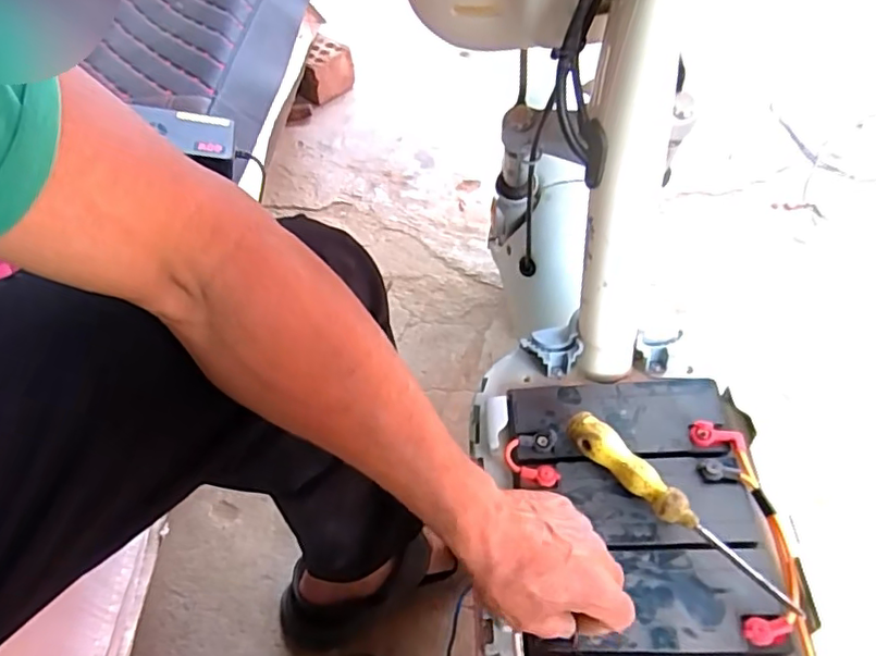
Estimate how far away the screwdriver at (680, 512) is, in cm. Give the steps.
Edge pixels: (576, 413), (797, 615)
Physical size across the view ≈ 23.2 cm
Size in pixels = sqrt((797 - 576)^2 + (615 - 413)^2) = 299 px
Focal length ≈ 620 px
Distance = focal length * physical size / size in pixels = 620 * 23.2 / 299 = 48.1 cm
